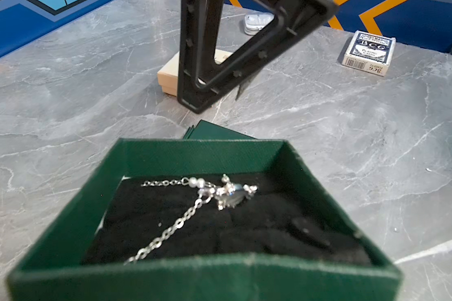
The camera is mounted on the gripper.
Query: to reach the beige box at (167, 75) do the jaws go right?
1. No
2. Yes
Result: 1
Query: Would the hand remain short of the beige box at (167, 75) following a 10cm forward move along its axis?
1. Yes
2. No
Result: 1
